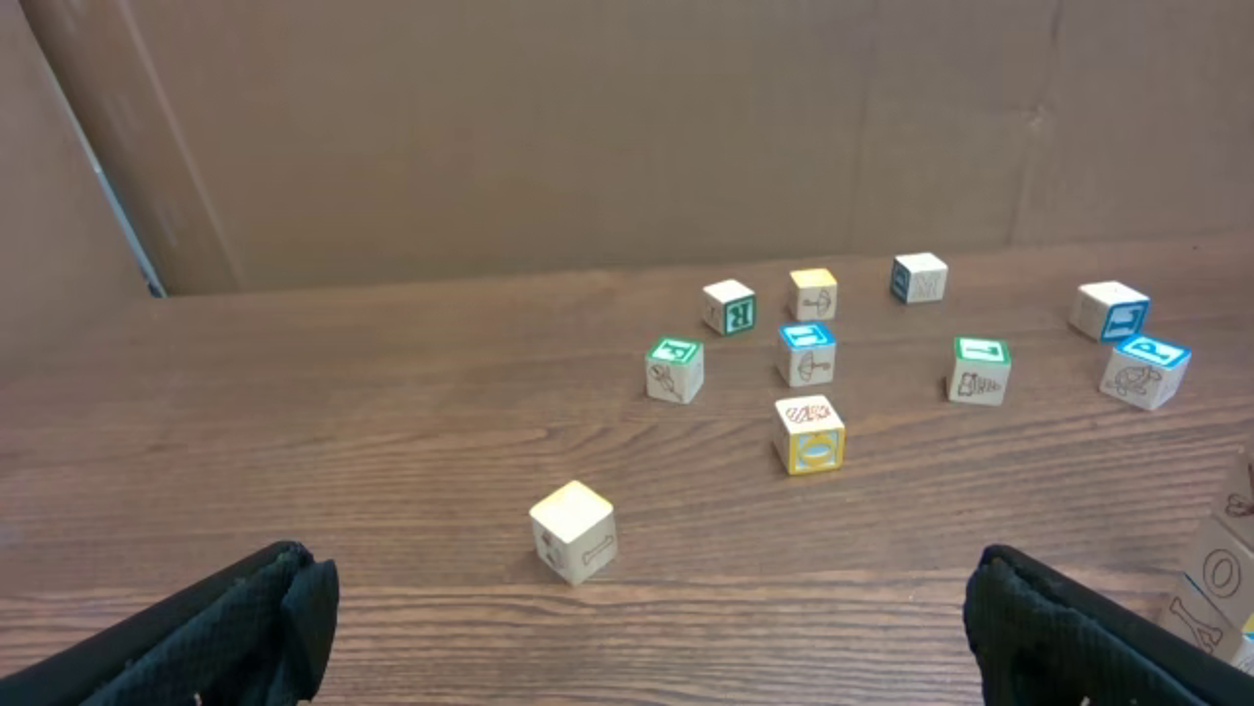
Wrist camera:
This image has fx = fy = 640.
### How wide must the gripper open to fit around the cream cube at [573, 516]? No need to be exact. Use a full sentence.
The estimated width of the cream cube at [573, 516] is 4 centimetres.

### Between the green-faced cube at [982, 353] and the cream cube at [573, 516], which is nearer the lens? Use a full sentence.
Of the cream cube at [573, 516] and the green-faced cube at [982, 353], the one in front from the camera's view is the cream cube.

### Would you mind estimating how wide the green-faced cube at [982, 353] is? No need to be exact. Tell me briefly.
In reality, the green-faced cube at [982, 353] is 3 centimetres wide.

